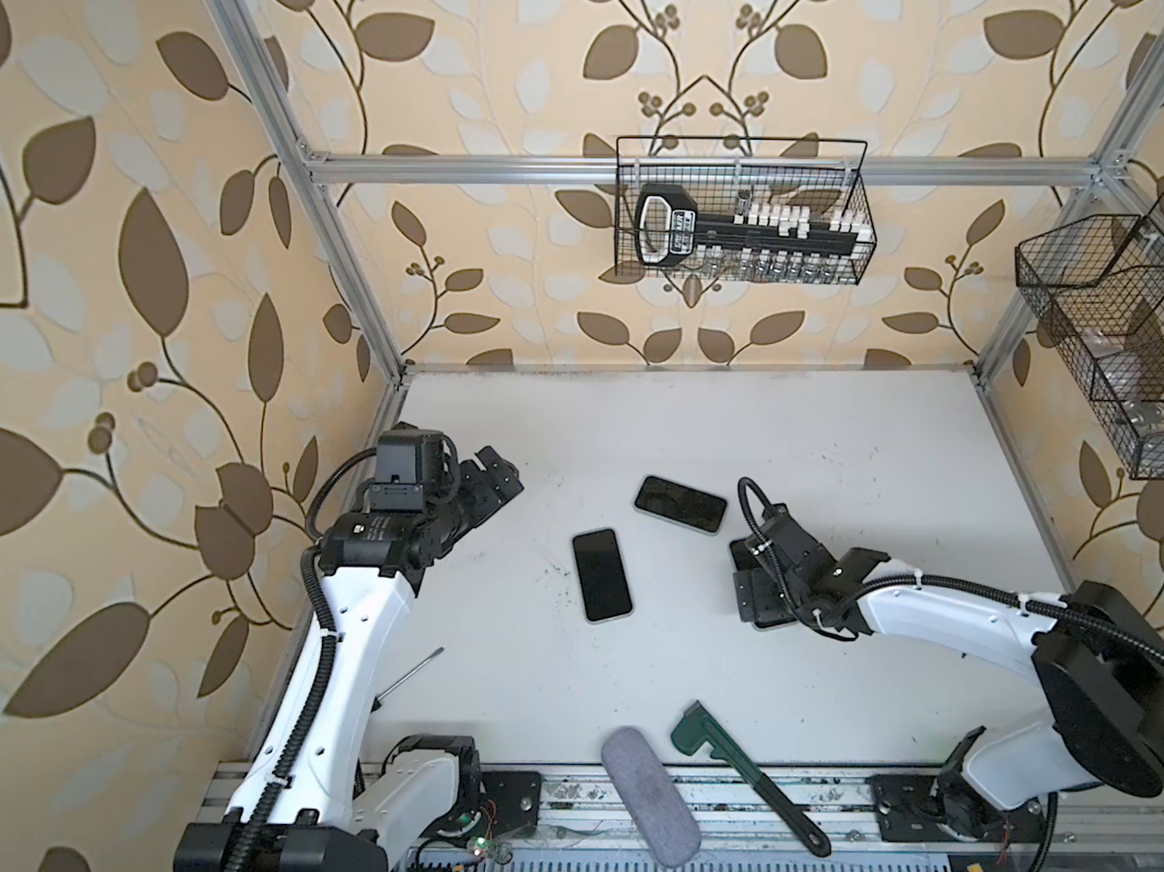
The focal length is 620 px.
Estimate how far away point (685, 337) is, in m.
1.213
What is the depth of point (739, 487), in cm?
72.6
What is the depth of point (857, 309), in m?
1.159
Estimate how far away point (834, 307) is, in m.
1.151
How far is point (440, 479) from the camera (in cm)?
60.8
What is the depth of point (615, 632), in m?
0.903
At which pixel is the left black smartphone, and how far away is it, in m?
(605, 593), 0.925 m
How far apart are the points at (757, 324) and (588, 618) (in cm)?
62.5
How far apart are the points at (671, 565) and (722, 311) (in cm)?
48.9
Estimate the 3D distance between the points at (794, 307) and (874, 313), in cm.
14.9
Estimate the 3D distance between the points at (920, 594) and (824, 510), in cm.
46.2
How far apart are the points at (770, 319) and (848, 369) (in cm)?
21.0
